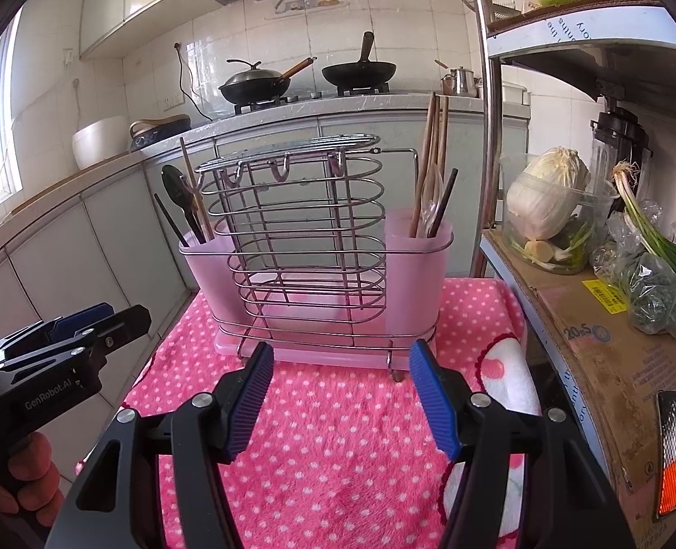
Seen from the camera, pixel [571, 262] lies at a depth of 33.6 centimetres.
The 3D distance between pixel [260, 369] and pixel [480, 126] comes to 103.1 centimetres.
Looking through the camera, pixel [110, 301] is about 76.2 centimetres away.
